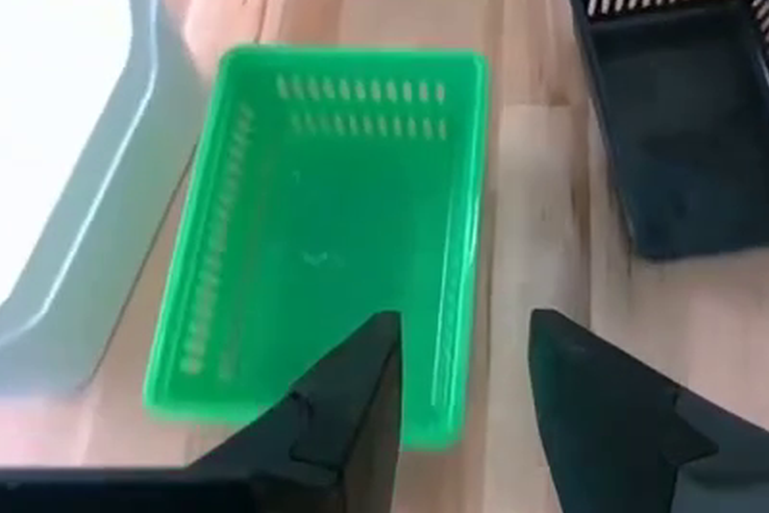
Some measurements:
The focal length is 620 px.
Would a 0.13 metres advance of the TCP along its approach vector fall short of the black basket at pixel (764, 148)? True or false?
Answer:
True.
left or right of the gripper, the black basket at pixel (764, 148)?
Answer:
Right.
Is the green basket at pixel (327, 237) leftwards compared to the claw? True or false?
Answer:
True.
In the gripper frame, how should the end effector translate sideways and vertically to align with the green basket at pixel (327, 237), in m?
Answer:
Left 0.05 metres, then down 0.05 metres.
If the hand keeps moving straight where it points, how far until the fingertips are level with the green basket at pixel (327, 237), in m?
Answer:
About 0.18 metres.
